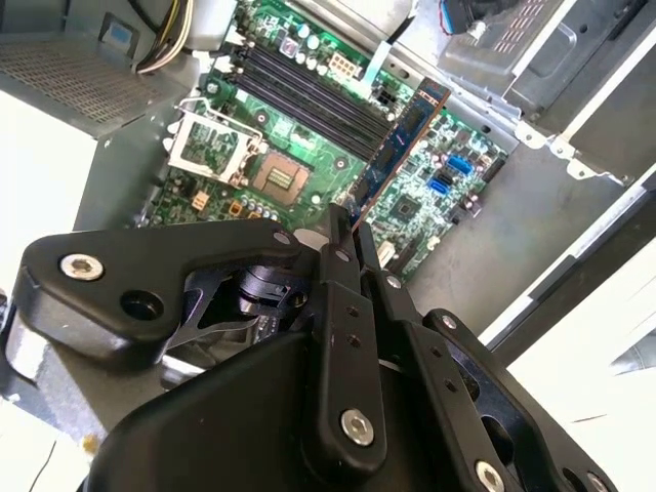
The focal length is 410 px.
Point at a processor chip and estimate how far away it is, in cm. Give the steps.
Pixel: (281, 178)
Endpoints: (260, 166), (301, 190)
Size in pixels = sqrt((301 - 260)^2 + (190 - 166)^2) = 48 px
True size ≈ 4.0 cm
Distance from the camera = focal length * true size / size in pixels = 410 * 4.0 / 48 = 34.2 cm
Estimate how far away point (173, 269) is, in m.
0.081
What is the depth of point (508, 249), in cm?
29.7
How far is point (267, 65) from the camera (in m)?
0.303
